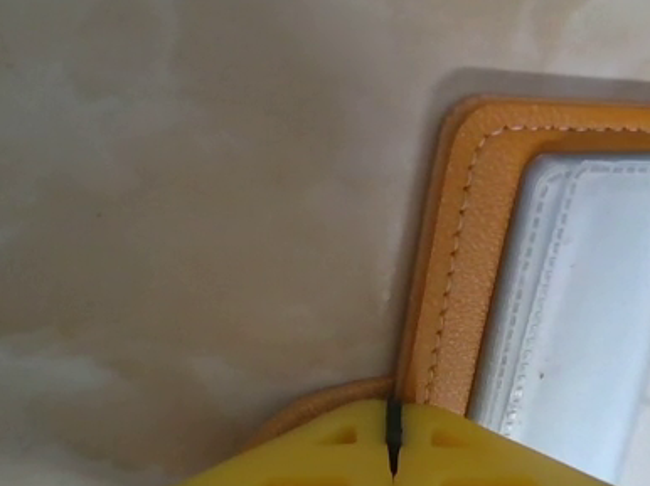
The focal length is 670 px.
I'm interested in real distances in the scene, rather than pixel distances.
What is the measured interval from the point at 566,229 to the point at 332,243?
1.22 inches

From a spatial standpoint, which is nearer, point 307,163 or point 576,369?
point 307,163

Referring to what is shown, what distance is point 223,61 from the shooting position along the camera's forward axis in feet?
0.221

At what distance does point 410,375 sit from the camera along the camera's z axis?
0.091 meters

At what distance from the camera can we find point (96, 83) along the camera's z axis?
0.065 meters

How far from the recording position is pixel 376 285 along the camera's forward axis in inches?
3.43

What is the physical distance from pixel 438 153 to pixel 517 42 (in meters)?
0.016

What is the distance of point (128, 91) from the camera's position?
66mm

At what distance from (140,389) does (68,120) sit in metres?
0.035

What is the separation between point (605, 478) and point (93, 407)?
3.21 inches

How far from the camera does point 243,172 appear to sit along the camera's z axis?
0.242 ft

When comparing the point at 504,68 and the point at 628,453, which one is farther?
the point at 628,453

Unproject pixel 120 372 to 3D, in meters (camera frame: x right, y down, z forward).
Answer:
(-0.024, 0.015, 0.082)

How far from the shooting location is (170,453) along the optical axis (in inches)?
3.55

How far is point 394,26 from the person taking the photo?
0.231 ft

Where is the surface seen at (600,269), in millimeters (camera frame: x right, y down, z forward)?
(38, 4, 89)

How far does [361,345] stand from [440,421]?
15 mm

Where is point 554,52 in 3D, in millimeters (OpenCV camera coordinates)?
(28, -23, 78)

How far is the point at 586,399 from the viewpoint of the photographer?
9.9 centimetres
